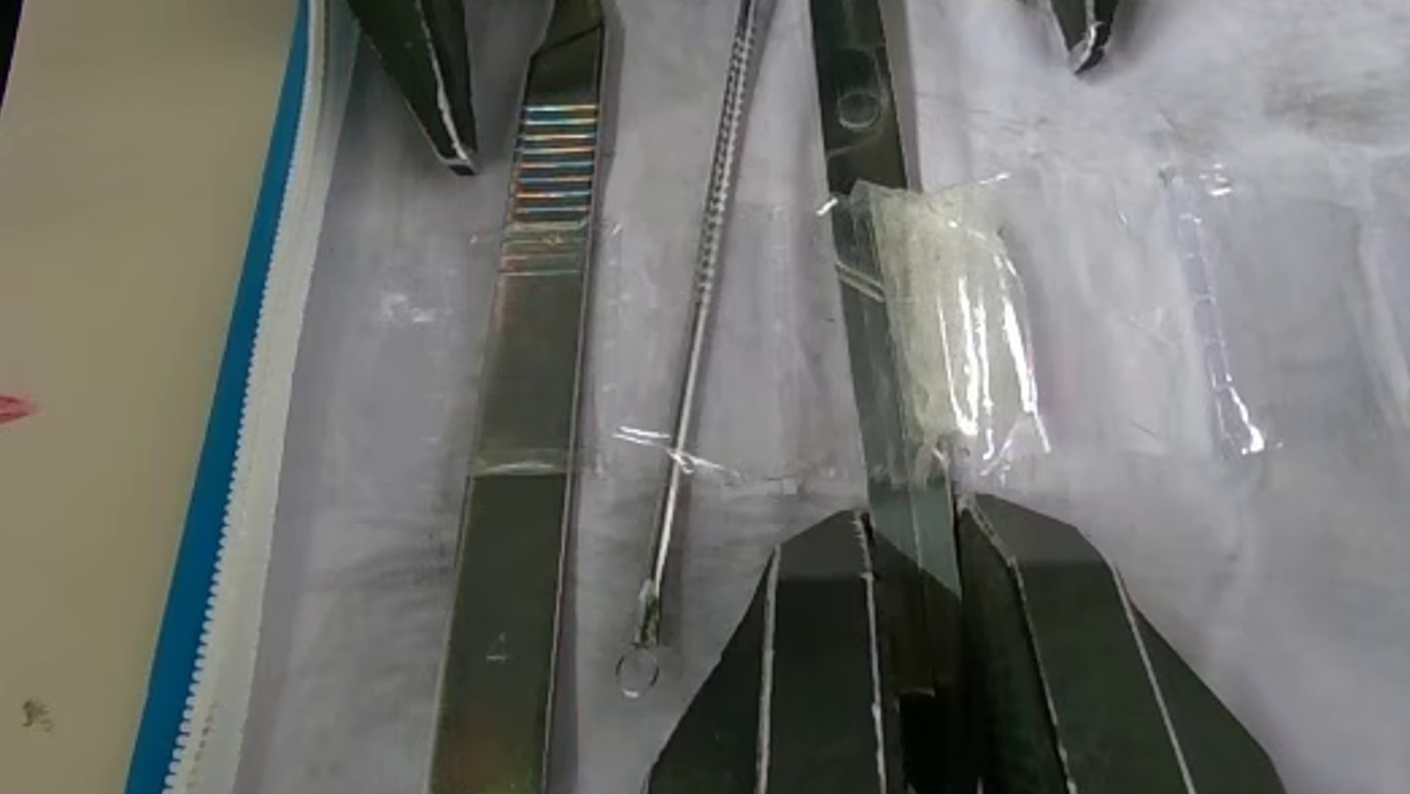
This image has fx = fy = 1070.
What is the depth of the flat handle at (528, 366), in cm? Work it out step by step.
True size: about 1.0 cm
Edges: (484, 361), (581, 373)
Size in pixels = sqrt((581 - 484)^2 + (373 - 361)^2) = 98 px
Distance from the camera = focal length * true size / size in pixels = 1070 * 1.0 / 98 = 10.9 cm
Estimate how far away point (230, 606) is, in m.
0.103
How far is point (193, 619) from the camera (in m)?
0.102
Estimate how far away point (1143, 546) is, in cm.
10.4
